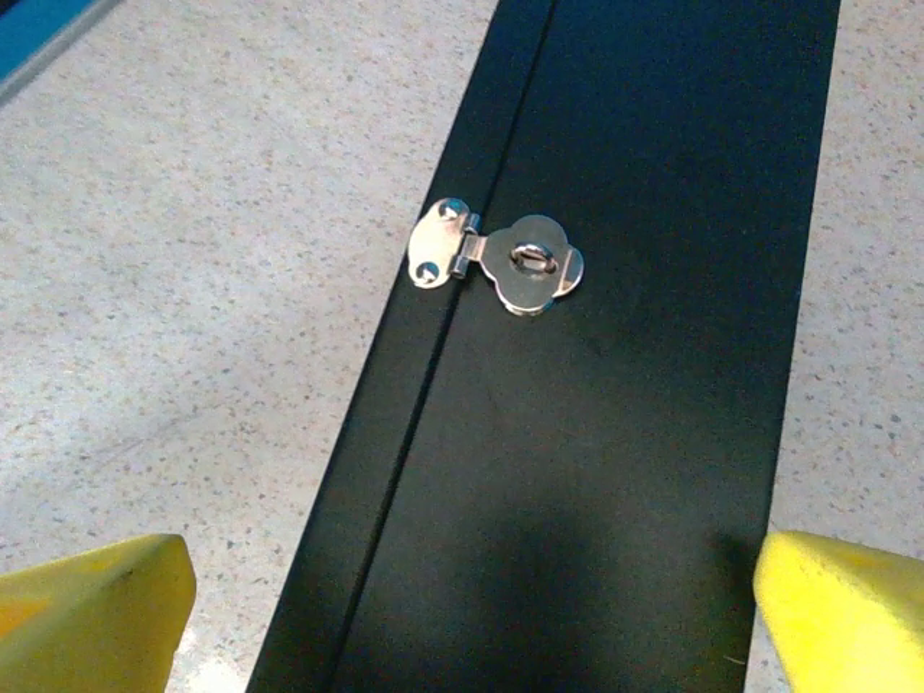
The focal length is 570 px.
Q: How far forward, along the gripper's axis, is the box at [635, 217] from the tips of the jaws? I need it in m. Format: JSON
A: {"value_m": 0.059}
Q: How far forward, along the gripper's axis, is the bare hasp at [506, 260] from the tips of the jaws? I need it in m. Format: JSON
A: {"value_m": 0.051}
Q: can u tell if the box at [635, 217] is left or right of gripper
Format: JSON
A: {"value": "right"}
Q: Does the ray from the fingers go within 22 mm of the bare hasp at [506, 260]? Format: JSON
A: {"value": false}
